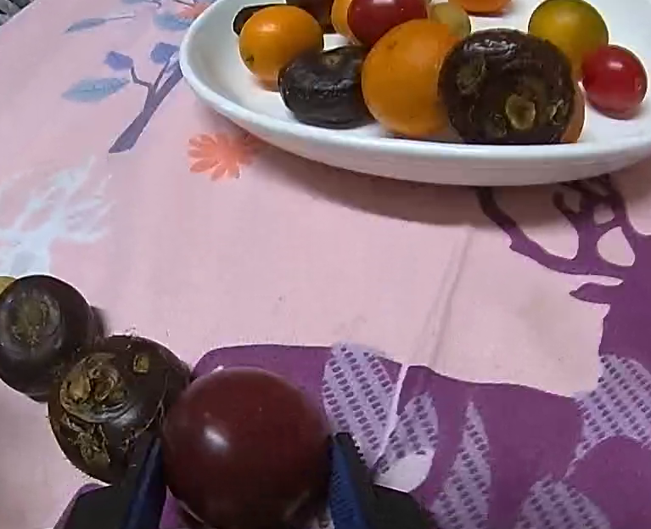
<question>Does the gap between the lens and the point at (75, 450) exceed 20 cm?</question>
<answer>No</answer>
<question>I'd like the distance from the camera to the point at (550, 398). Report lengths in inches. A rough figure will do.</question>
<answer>Somewhere near 5 in.</answer>
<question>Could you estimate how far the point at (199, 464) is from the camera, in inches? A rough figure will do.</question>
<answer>4 in, roughly.</answer>
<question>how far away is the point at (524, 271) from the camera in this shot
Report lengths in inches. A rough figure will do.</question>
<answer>Close to 6 in.</answer>
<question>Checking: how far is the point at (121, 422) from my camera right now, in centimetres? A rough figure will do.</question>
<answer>I'd estimate 12 cm.</answer>
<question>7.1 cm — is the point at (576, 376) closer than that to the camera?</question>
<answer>No</answer>
